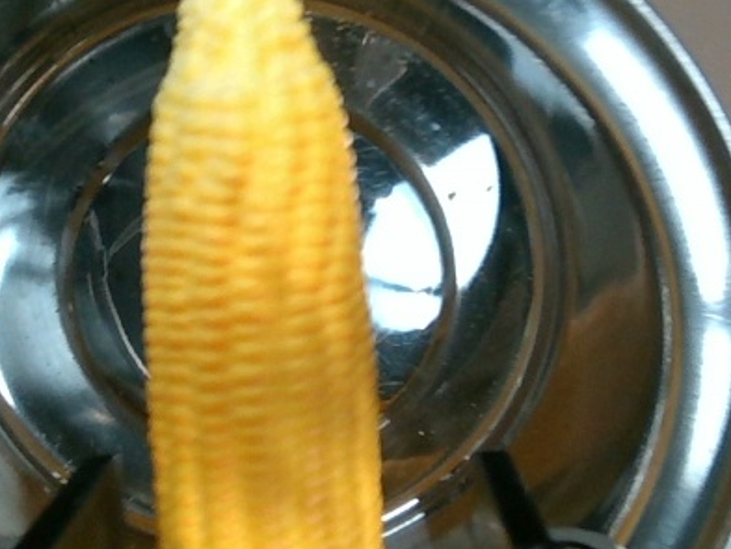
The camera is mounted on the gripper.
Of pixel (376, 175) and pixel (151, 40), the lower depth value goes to pixel (151, 40).
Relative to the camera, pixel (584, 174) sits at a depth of 0.186 m.
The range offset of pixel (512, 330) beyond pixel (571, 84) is 0.080 m.
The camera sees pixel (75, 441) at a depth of 0.229 m.
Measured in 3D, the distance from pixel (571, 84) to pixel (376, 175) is 0.091 m.
